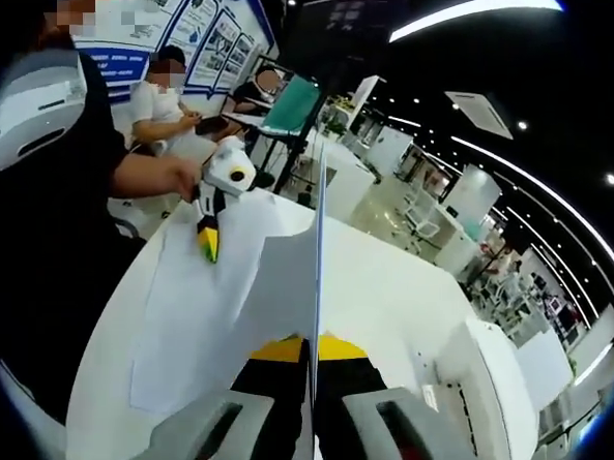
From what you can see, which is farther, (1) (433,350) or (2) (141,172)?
(1) (433,350)

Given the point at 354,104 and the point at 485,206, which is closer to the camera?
the point at 354,104

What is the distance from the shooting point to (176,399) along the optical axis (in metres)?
0.158

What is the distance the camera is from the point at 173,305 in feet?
0.846

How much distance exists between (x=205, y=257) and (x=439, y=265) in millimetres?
3768

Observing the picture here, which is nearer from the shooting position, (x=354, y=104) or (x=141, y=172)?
(x=141, y=172)

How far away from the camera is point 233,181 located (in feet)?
1.017

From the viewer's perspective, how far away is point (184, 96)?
1998 mm

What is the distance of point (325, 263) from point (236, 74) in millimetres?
4373

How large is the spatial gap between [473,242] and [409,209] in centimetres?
134.5

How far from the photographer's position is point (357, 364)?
75 millimetres

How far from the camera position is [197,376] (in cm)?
19.7

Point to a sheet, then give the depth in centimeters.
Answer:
(191, 297), 28.4 centimeters

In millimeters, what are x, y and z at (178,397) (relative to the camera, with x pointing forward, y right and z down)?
(162, -150, 192)

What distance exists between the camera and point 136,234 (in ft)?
1.427

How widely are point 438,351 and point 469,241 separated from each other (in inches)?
128.33

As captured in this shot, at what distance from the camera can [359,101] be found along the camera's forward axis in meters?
3.010

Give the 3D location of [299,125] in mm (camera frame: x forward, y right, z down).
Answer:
(925, -34, -483)
